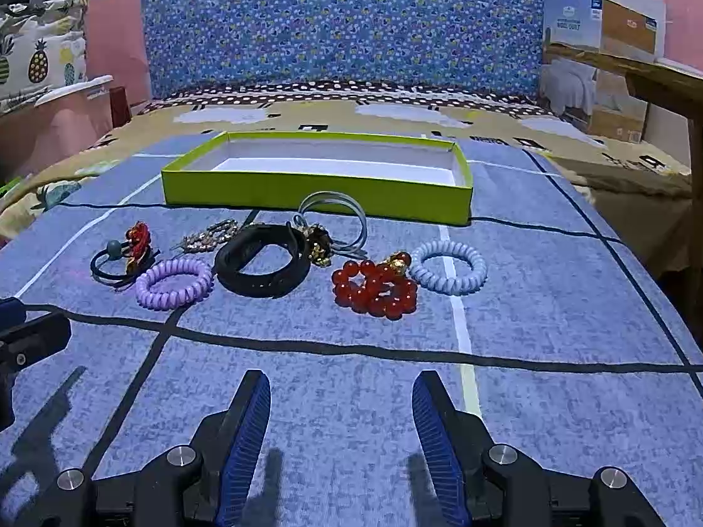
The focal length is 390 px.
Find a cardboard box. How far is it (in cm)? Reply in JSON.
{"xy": [587, 97], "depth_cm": 101.9}
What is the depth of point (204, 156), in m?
0.396
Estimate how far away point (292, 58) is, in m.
1.343
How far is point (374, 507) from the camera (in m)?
0.121
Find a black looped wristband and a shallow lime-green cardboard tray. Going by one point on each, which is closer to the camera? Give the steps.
Black looped wristband: pixel (248, 241), depth ≈ 25.3 cm
Shallow lime-green cardboard tray: pixel (185, 187), depth ≈ 32.4 cm
Compare the depths: 25.3 < 32.4
Closer to the camera: black looped wristband
